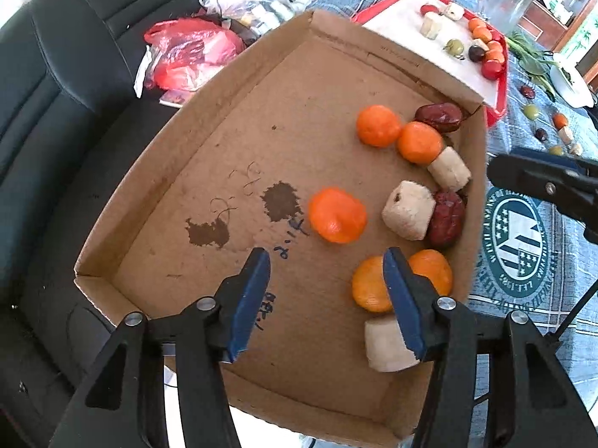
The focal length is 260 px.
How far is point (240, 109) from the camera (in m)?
0.19
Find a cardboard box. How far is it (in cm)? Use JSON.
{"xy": [227, 181], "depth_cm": 16.4}
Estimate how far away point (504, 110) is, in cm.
23.5
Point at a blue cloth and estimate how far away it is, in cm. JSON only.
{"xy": [540, 273], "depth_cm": 19.3}
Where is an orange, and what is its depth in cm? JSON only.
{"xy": [337, 215], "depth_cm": 14.0}
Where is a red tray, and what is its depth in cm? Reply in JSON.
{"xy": [495, 114], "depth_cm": 23.1}
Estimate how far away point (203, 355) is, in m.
0.05
